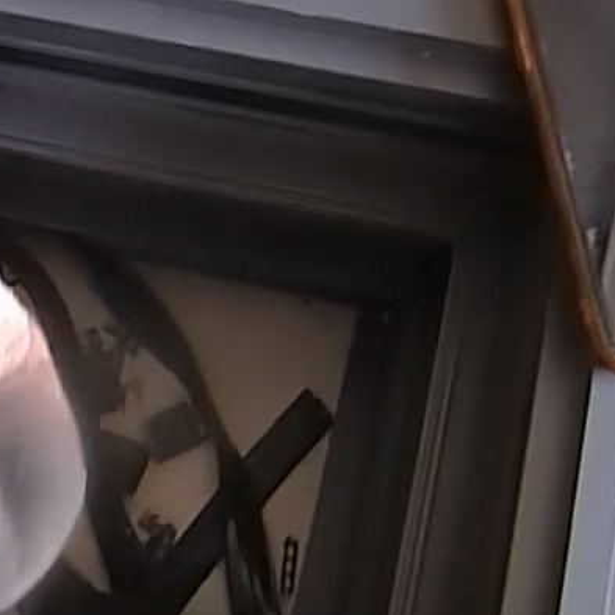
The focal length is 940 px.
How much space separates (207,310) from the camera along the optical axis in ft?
1.70

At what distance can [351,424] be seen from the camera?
19.55 inches

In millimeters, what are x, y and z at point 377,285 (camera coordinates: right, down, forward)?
(30, -9, 433)

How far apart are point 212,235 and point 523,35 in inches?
7.24

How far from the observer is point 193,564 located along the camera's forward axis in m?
0.46

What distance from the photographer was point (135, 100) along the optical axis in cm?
35.5

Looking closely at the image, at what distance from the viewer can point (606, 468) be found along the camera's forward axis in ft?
0.89

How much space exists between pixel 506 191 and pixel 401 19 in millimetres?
82

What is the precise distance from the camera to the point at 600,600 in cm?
26.5

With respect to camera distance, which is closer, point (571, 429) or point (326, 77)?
point (571, 429)

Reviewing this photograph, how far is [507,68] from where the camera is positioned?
0.988ft

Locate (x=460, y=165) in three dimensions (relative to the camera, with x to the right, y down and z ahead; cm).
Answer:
(5.4, -5.1, 35.5)

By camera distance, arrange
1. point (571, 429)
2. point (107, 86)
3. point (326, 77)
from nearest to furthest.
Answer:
1. point (571, 429)
2. point (326, 77)
3. point (107, 86)

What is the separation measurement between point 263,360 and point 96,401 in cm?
9.4

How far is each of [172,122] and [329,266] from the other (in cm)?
10.7

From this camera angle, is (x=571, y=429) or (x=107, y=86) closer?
(x=571, y=429)

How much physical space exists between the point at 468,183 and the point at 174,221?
142mm

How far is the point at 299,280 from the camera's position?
448 millimetres

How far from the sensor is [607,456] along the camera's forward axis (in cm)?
27.1

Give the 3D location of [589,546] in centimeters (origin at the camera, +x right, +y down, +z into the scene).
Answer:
(7.7, 6.7, 27.0)

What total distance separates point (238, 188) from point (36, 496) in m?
0.15

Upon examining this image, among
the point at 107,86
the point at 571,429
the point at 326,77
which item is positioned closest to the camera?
the point at 571,429
